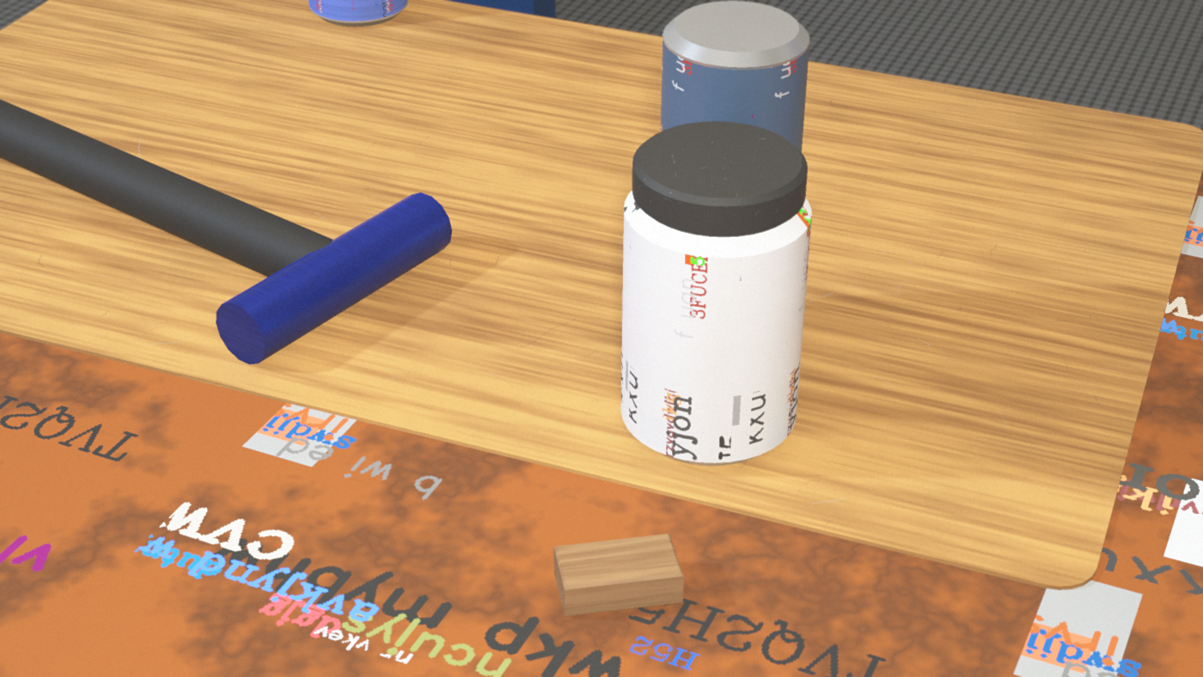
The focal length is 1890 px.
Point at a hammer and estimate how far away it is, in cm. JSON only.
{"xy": [237, 233], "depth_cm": 78.1}
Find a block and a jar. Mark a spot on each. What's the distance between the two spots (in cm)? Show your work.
Block: at (618, 575), depth ≈ 61.6 cm
Jar: at (714, 291), depth ≈ 63.7 cm
Difference across the image ≈ 9.8 cm
Depth difference = 63.7 - 61.6 = 2.1 cm
Distance = √(difference across the image² + depth difference²) = √(9.8² + 2.1²) = 10.0 cm
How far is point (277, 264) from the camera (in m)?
0.770
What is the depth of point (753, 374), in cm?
65.8
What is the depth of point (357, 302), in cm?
77.0
